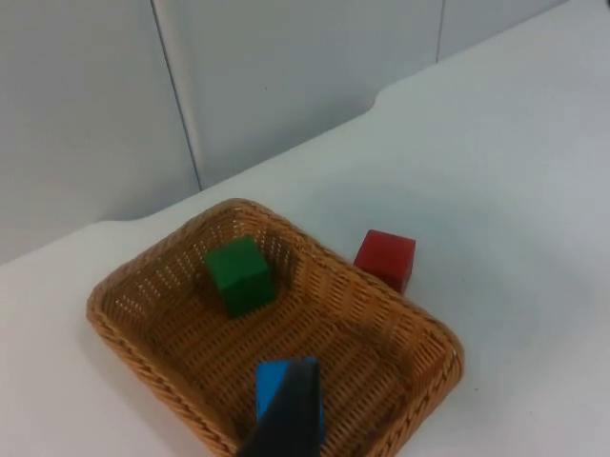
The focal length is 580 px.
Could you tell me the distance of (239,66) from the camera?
0.664 metres

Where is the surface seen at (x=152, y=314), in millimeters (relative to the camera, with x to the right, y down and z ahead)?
(-150, 72, 561)

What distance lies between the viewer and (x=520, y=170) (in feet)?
2.290

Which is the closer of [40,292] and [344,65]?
[40,292]

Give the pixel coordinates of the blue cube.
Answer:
[271,385]

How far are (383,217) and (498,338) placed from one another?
18.7cm

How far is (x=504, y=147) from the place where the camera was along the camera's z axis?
730mm

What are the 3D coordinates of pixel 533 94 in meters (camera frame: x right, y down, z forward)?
(0.305, -0.197, 0.801)

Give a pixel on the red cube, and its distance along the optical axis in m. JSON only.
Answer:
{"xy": [385, 258], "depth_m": 0.550}

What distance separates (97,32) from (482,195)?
43.8 centimetres

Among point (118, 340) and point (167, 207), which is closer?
point (118, 340)

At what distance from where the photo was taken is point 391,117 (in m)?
0.784

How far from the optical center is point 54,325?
22.84 inches

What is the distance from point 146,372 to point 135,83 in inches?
11.91

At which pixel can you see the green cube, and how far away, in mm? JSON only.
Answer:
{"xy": [238, 276], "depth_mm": 527}

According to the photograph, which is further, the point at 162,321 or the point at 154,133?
the point at 154,133

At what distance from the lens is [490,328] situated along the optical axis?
551 mm

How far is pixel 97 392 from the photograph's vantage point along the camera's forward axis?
527 millimetres

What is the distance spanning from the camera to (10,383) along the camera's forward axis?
53.8 centimetres

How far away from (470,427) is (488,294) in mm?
143
